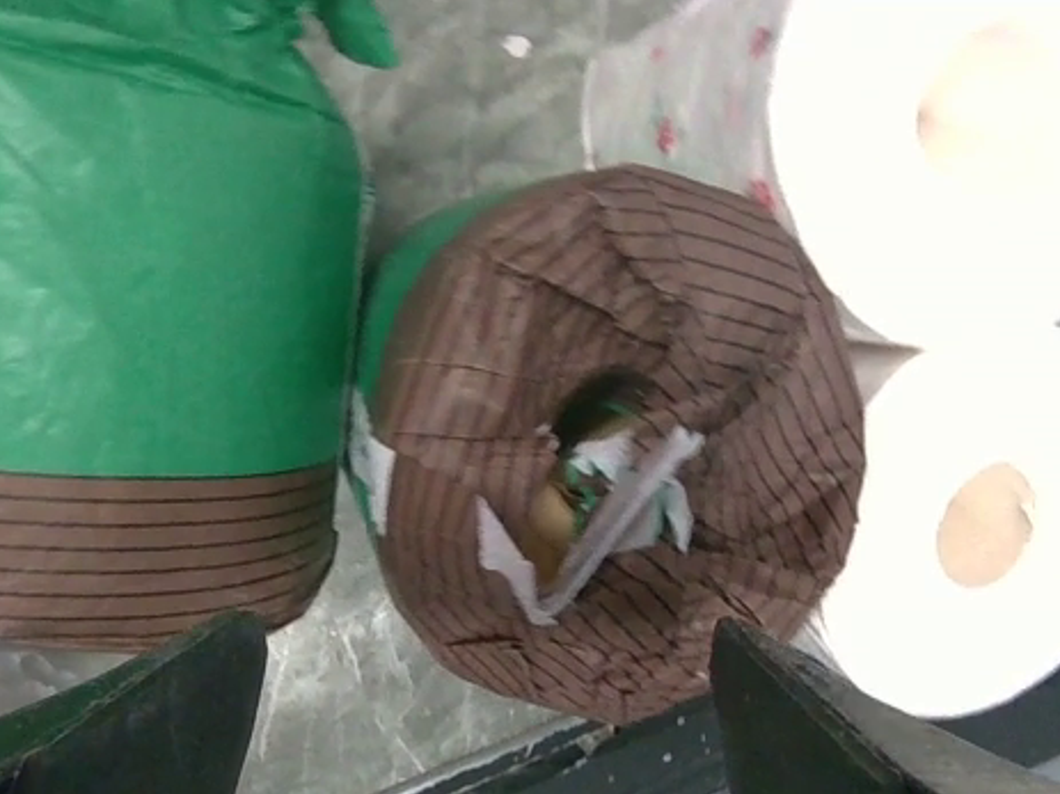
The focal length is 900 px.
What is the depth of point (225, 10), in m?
0.173
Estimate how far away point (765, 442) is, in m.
0.190
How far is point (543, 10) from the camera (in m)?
0.274
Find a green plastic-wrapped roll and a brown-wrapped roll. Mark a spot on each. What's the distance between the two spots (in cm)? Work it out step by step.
Green plastic-wrapped roll: at (88, 181), depth ~ 16.3 cm
Brown-wrapped roll: at (610, 408), depth ~ 18.8 cm
Offset in the image plane ~ 10.5 cm
Depth offset = 18.8 - 16.3 = 2.5 cm
Distance = sqrt(offset in the image plane**2 + depth offset**2) = sqrt(10.5**2 + 2.5**2) = 10.8 cm
